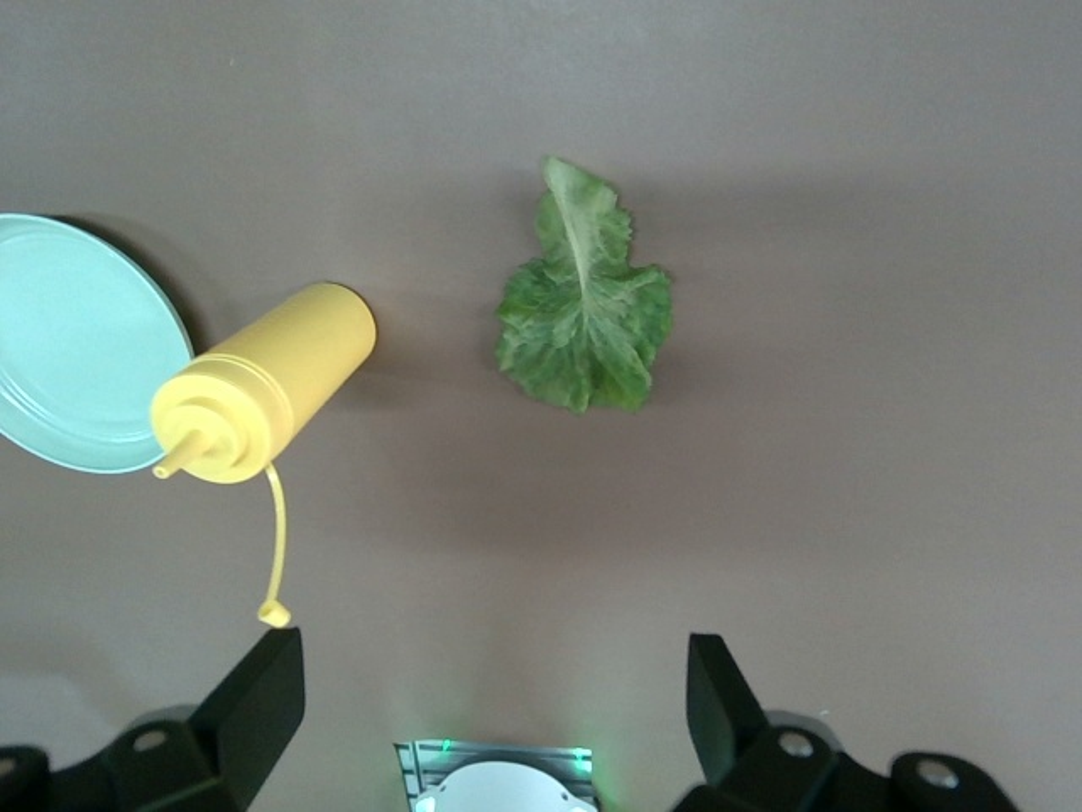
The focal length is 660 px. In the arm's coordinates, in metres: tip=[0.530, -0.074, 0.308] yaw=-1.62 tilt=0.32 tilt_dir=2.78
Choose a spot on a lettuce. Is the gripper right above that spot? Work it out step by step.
Lettuce: pixel (585, 315)
Where the gripper would land: (568, 318)
Offset right in the image ≈ 0.012 m
Offset up in the image ≈ 0.003 m
Image right, in the arm's axes = (cos(yaw), sin(yaw)) = (cos(-1.62), sin(-1.62)) = (-0.049, -0.999)
Image up, in the arm's axes = (-sin(yaw), cos(yaw)) = (0.999, -0.049)
Move = offset right · image right + offset up · image up = 0.012 · (-0.049, -0.999) + 0.003 · (0.999, -0.049) = (0.002, -0.012) m
Target = tip + move = (0.530, -0.074) + (0.002, -0.012) = (0.532, -0.086) m
Distance to move = √(0.002² + (-0.012)²) = 0.012 m
Lined up (within 0.02 m)? 0.012 < 0.02, so yes
